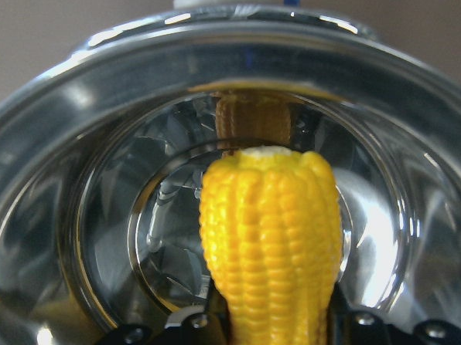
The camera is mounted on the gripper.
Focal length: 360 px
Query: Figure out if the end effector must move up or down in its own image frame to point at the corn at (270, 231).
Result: up
